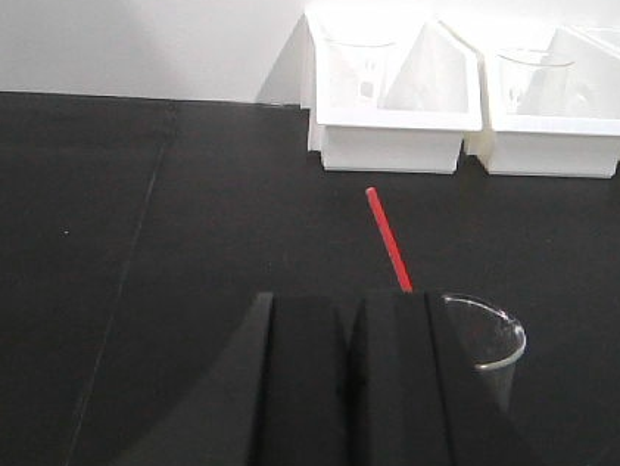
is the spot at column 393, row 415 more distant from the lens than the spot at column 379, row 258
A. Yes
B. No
B

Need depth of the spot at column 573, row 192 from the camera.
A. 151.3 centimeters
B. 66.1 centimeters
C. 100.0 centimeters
B

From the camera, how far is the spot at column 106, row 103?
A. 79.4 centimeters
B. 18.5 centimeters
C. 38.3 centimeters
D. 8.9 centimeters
A

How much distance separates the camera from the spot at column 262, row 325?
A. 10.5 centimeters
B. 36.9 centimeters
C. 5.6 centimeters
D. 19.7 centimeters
A

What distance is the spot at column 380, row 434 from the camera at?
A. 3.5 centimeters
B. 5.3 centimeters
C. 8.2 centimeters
C

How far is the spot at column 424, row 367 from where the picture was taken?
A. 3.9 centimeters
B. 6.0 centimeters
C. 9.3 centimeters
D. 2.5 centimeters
C

